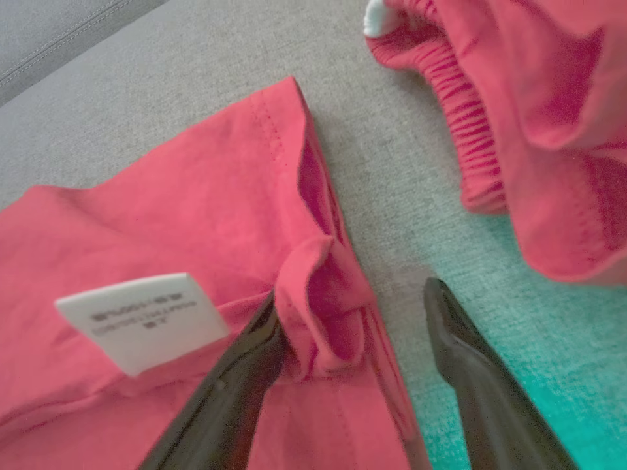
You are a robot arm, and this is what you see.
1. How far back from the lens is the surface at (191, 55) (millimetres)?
approx. 165 mm
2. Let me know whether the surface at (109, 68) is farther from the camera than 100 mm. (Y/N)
Y
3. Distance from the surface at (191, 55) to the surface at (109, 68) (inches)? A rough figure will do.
approx. 2 in
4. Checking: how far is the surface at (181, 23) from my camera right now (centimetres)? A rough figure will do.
approx. 17 cm
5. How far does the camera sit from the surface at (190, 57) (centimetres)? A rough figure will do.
approx. 16 cm
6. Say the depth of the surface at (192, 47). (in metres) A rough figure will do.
approx. 0.16 m
